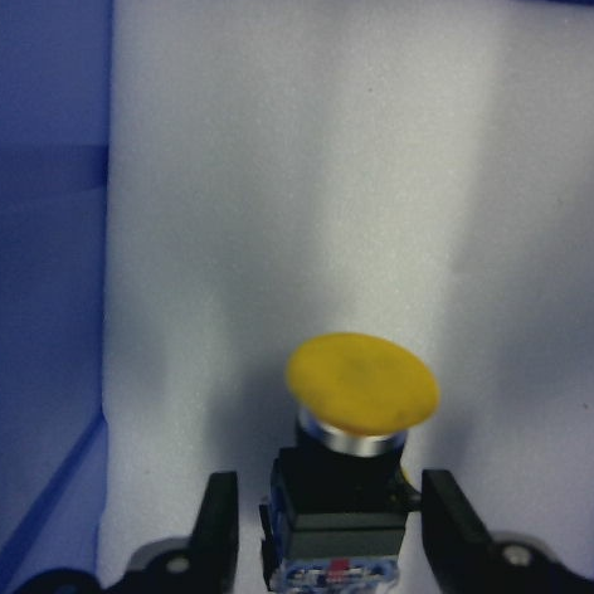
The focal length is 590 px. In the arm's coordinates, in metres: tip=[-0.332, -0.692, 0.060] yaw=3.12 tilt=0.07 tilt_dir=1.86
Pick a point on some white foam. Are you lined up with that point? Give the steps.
White foam: pixel (438, 171)
Spot straight below the gripper: (328, 502)
Gap right in the picture ≈ 0.035 m
Gap up in the picture ≈ 0.089 m
Picture right, in the arm's axes = (cos(yaw), sin(yaw)) = (cos(3.12), sin(3.12)) = (-1.000, 0.022)
Picture up, in the arm's axes = (-sin(yaw), cos(yaw)) = (-0.022, -1.000)
Move = gap right × picture right + gap up × picture up = 0.035 × (-1.000, 0.022) + 0.089 × (-0.022, -1.000) = (-0.037, -0.088) m
Target = tip + move = (-0.332, -0.692) + (-0.037, -0.088) = (-0.369, -0.780) m
Length of the move = √((-0.037)² + (-0.088)²) = 0.095 m
Lined up (within 0.02 m)? 0.095 ≥ 0.02, so no
